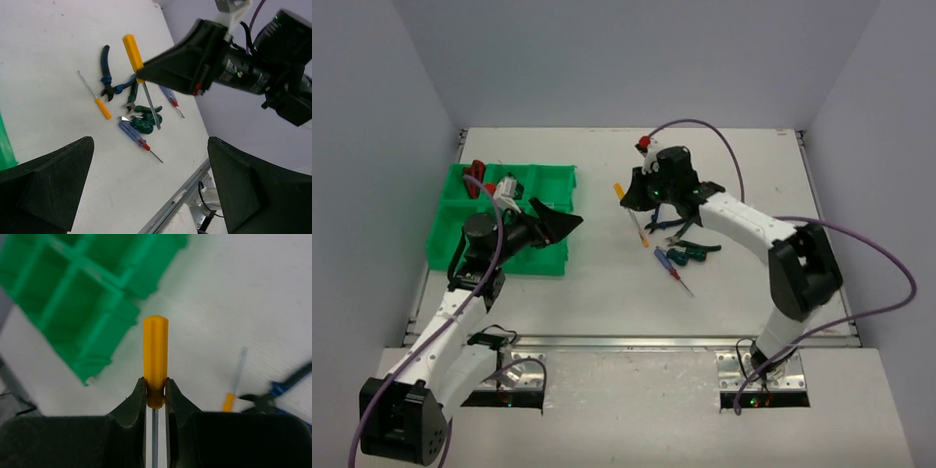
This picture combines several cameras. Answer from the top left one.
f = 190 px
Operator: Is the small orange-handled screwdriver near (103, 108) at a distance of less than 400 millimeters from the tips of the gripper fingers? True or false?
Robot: true
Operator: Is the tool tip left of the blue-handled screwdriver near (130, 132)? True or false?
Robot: false
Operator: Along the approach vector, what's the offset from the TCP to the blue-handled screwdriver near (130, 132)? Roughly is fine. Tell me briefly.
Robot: The approach-axis offset between the TCP and the blue-handled screwdriver near (130, 132) is 176 millimeters.
